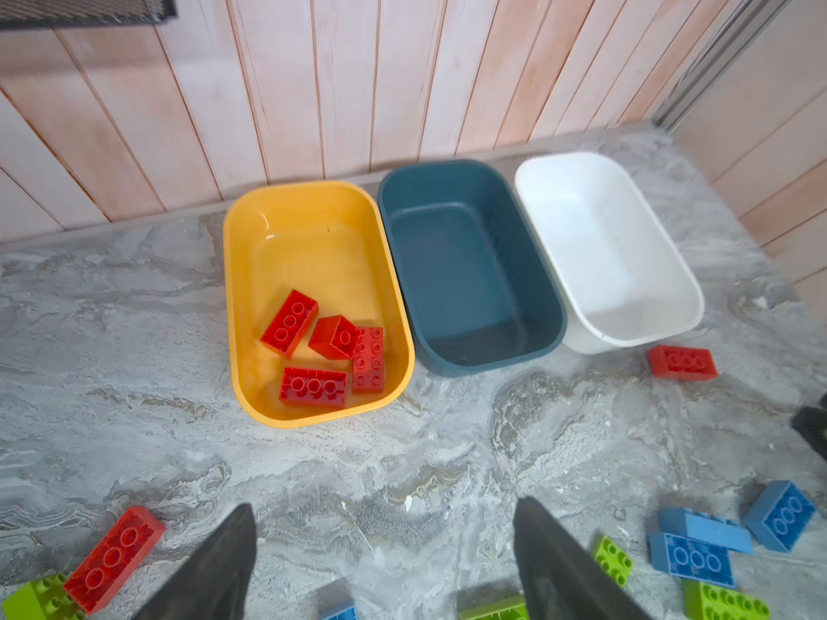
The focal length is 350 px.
**If I drag the blue lego located at [682, 522] straight away from the red lego located at [131, 539], which way does it move in the image, left or right?**
Right

**Which side of the red lego located at [131, 539], left or right in the camera view, faces away from the blue lego located at [682, 522]?**
Left

